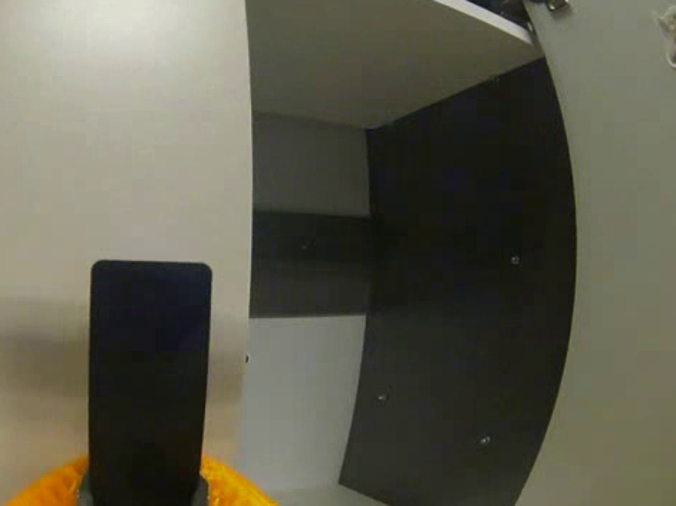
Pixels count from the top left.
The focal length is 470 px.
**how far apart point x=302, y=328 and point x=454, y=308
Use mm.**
The direct distance between point x=302, y=328 and point x=454, y=308 works out to 168 mm.

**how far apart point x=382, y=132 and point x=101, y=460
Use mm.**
The direct distance between point x=382, y=132 and point x=101, y=460 works out to 452 mm.

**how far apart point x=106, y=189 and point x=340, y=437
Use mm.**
The direct distance between point x=106, y=189 and point x=340, y=437 works out to 465 mm.

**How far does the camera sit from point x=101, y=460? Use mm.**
The distance between the lens and point x=101, y=460 is 95 mm.

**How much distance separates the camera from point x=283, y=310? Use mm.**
The distance from the camera to point x=283, y=310 comes out to 469 mm.

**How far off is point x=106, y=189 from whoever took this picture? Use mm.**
The photo places point x=106, y=189 at a depth of 129 mm.

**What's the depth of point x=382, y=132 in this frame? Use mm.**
Measured from the camera, point x=382, y=132 is 483 mm away.

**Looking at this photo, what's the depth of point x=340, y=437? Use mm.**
Point x=340, y=437 appears at a camera distance of 502 mm.

